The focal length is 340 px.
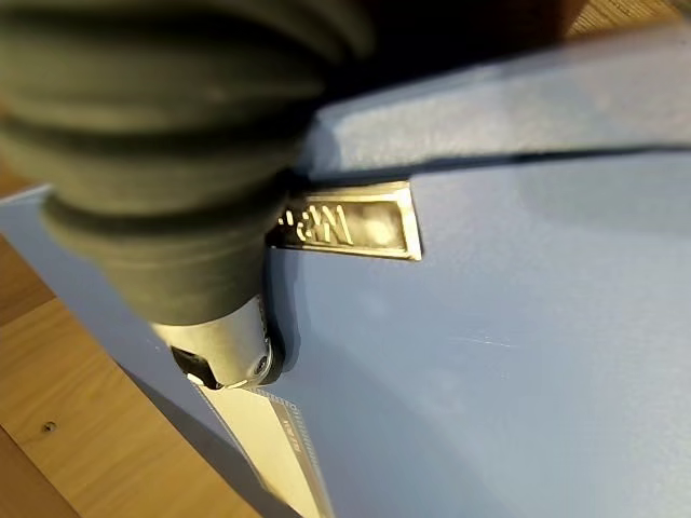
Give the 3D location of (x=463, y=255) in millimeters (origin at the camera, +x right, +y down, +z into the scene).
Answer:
(29, -4, 72)

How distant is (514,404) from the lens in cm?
7.8

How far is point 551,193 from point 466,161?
0.64 inches

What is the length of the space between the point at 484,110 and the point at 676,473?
79 mm

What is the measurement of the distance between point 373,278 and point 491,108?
0.040 m

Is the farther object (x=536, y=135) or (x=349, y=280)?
(x=349, y=280)

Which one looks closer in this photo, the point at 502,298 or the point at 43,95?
the point at 43,95

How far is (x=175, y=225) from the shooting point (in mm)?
62

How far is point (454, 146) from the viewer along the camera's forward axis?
0.221 feet

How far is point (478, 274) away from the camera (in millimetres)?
73

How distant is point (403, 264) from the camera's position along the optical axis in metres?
0.074

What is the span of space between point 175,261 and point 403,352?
2.38 inches

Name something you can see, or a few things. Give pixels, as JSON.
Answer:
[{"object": "metal label holder", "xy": [352, 228]}]

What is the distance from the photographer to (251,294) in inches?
3.19

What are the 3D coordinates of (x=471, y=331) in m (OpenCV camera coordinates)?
(0.033, 0.013, 0.077)

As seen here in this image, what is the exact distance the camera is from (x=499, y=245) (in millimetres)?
70

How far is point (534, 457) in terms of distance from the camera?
0.084 meters

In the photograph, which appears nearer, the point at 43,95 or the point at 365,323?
the point at 43,95
